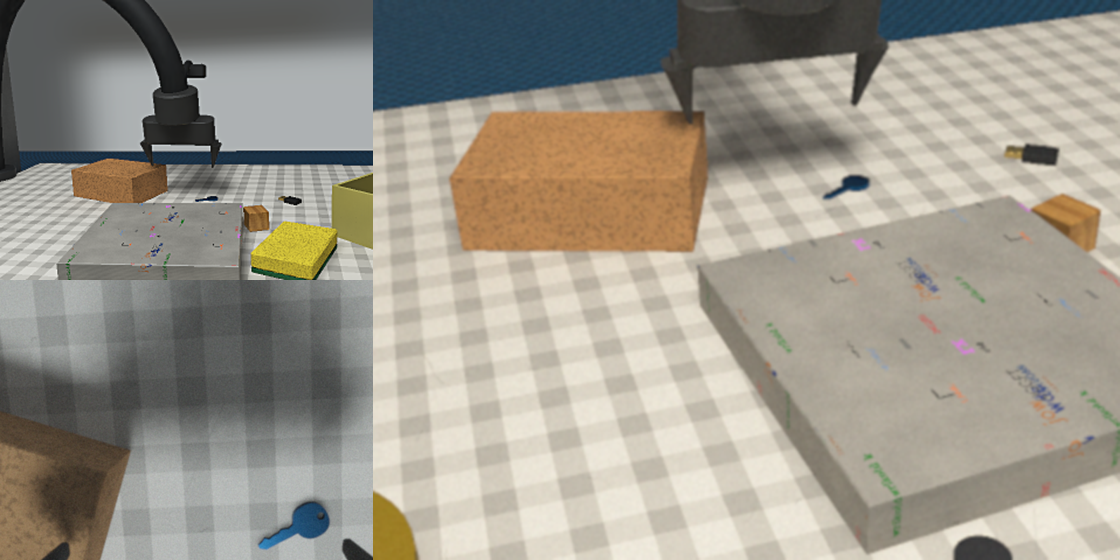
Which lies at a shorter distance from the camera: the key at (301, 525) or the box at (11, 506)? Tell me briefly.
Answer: The box is closer.
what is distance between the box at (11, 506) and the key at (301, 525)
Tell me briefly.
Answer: Looks like 13.8 cm.
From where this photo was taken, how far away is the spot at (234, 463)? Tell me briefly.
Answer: Estimated at 20.6 cm.
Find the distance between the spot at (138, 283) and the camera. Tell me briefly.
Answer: It's 20.0 cm away.
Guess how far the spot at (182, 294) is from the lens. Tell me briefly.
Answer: About 19.9 cm.
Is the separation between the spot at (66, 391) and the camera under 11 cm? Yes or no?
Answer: No.
